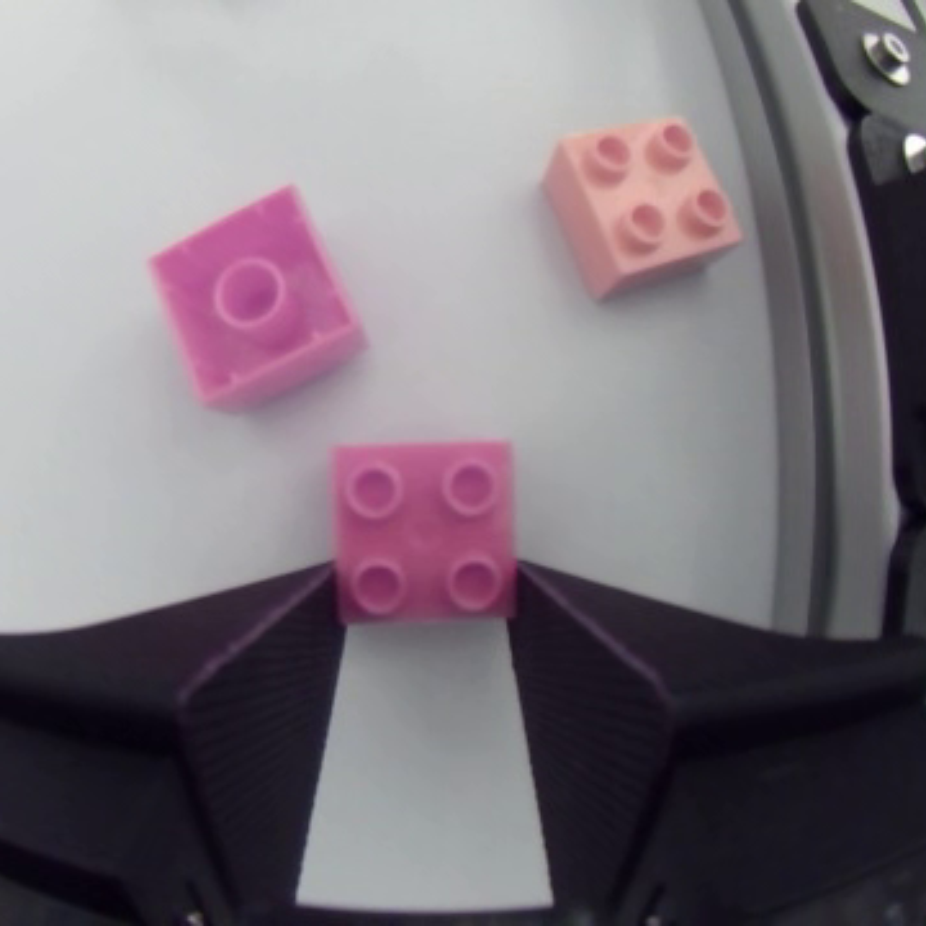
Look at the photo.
### Calling sorted(objects, key=lambda o: o.y) on pixel coordinates with y pointing down, which is first, the peach brick at (644,209) or the pink four-stud brick at (425,531)?
the peach brick

### If a scanner moves across this frame left to right, which of the pink four-stud brick at (425,531) or the peach brick at (644,209) gets scanned earlier?
the pink four-stud brick

### If the peach brick at (644,209) were nudged toward the picture's centre line, which way would it travel, right or left?
left

